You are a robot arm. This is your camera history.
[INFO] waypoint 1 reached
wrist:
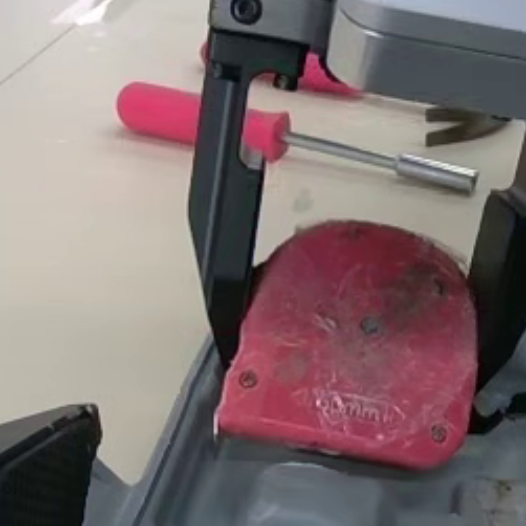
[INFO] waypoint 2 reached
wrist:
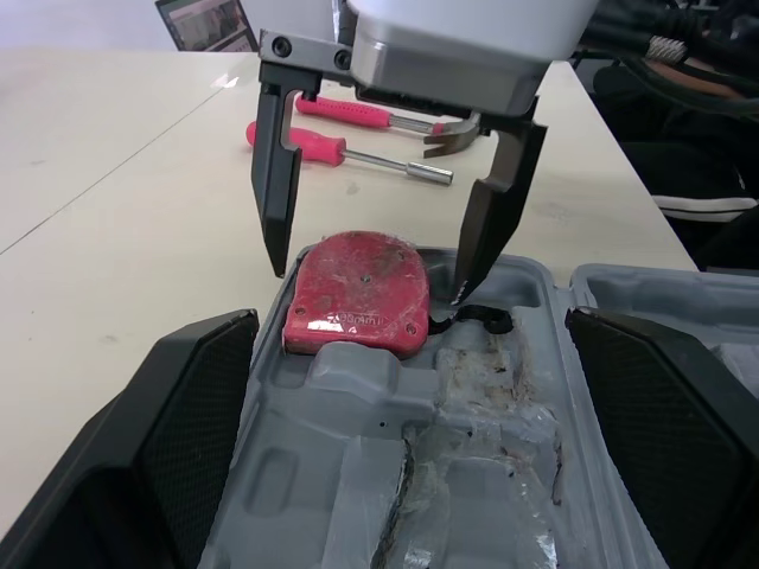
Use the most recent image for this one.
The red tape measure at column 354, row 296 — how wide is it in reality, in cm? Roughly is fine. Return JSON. {"estimate_cm": 6}
